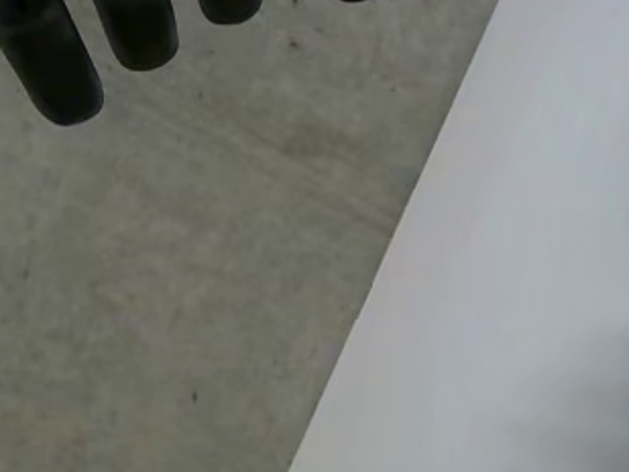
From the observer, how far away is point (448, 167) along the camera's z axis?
2.157 ft

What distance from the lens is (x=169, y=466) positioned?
656 millimetres

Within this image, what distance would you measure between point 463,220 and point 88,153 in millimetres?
304

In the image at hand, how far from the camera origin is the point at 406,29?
735mm

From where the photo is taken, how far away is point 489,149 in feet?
1.923

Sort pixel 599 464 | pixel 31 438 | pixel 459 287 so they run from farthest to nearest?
pixel 31 438 > pixel 459 287 > pixel 599 464

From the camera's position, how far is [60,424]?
0.637 metres

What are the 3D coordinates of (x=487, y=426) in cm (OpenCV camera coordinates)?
(8.8, 9.7, 39.5)

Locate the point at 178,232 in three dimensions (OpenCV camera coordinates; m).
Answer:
(-0.111, -0.002, 0.671)

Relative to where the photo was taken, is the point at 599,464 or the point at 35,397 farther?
the point at 35,397

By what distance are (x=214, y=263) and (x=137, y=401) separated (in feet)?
0.425

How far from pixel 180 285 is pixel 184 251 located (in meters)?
0.029

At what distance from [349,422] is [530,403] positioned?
0.243m

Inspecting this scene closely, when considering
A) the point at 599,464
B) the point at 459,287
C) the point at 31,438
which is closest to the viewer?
the point at 599,464

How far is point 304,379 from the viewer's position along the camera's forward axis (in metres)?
0.690

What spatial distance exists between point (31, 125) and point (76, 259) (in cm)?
11.0

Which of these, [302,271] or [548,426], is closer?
[548,426]

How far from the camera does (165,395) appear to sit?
2.164 ft

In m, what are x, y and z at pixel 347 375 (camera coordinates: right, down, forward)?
(0.027, 0.115, 0.652)

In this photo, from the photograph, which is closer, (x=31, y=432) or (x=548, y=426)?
(x=548, y=426)

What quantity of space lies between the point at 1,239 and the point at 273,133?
234 mm

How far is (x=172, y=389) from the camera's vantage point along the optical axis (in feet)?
2.168

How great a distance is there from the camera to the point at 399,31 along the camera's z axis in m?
0.733
